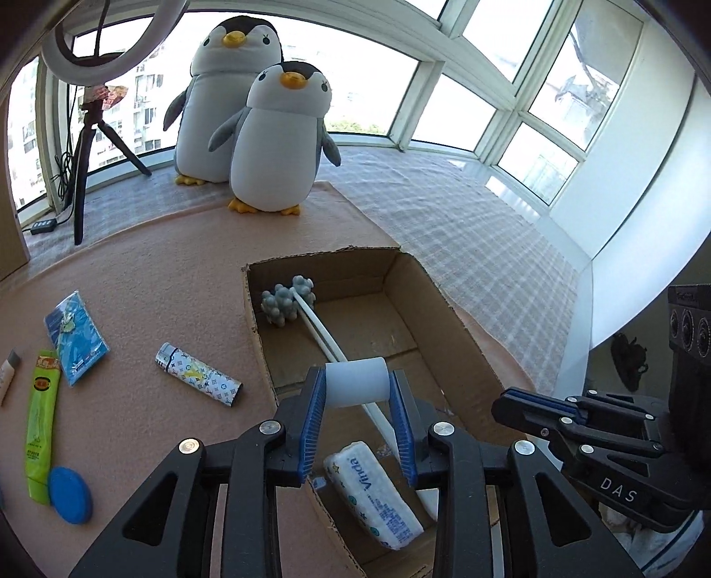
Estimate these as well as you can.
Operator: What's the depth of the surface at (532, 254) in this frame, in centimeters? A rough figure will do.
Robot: About 60 cm.
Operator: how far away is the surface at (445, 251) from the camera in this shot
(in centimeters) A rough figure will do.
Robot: About 44 cm.
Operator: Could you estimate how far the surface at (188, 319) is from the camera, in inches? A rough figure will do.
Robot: About 9 in.
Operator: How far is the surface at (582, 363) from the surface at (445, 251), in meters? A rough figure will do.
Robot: About 0.36 m.
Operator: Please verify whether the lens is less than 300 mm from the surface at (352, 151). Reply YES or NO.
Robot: NO.
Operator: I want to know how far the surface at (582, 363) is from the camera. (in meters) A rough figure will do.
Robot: About 0.39 m.
